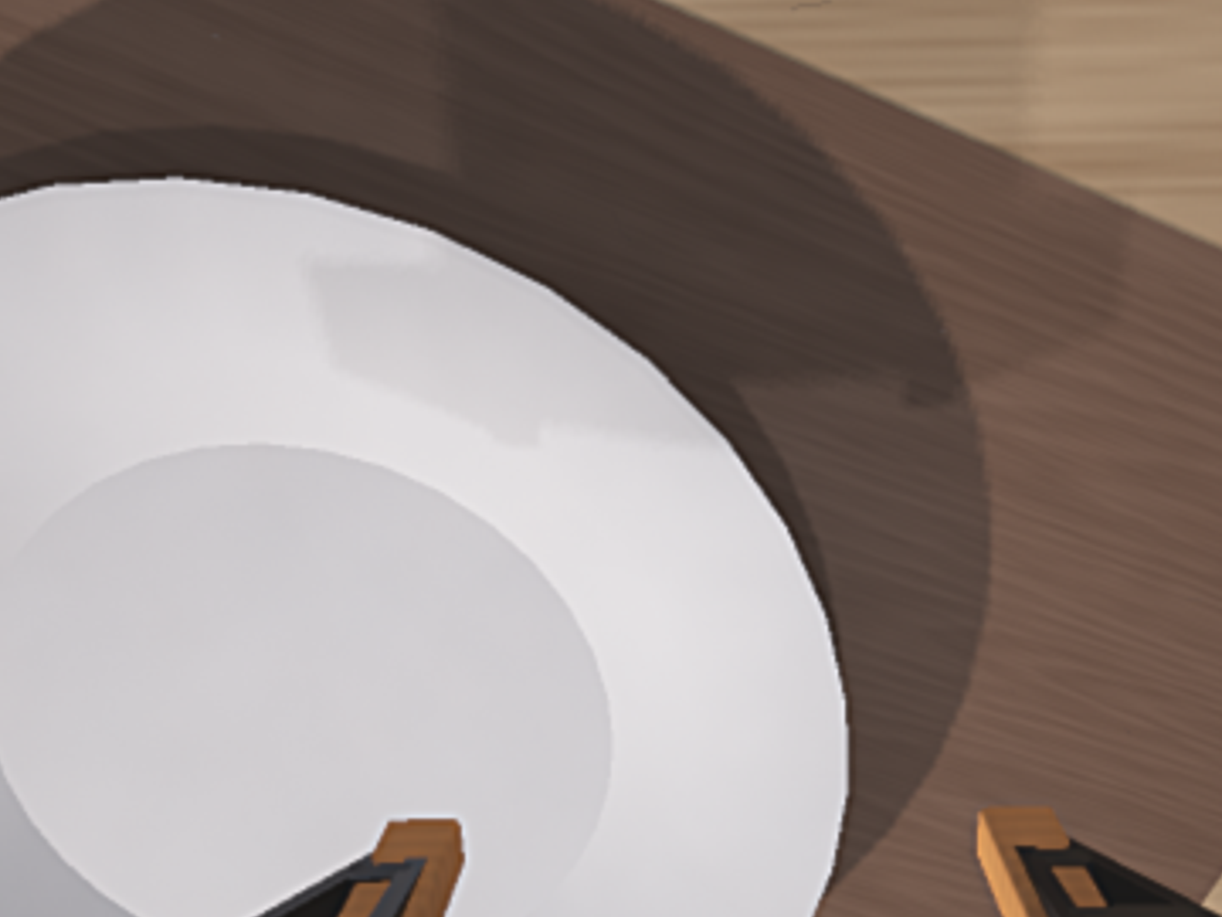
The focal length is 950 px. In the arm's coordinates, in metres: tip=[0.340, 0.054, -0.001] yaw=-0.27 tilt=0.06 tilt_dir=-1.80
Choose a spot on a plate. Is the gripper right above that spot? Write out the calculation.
Plate: at (242, 633)
Where the gripper would land: (715, 577)
Error right in the image ≈ -0.109 m
Error up in the image ≈ -0.018 m
Image right, in the arm's axes = (cos(yaw), sin(yaw)) = (cos(-0.27), sin(-0.27)) = (0.964, -0.267)
Image up, in the arm's axes = (-sin(yaw), cos(yaw)) = (0.267, 0.964)
Move = error right · image right + error up · image up = -0.109 · (0.964, -0.267) + (-0.018) · (0.267, 0.964) = (-0.110, 0.012) m
Target = tip + move = (0.340, 0.054) + (-0.110, 0.012) = (0.230, 0.066) m
Distance to move = √((-0.110)² + 0.012²) = 0.111 m
Lined up (within 0.02 m)? 0.111 ≥ 0.02, so no
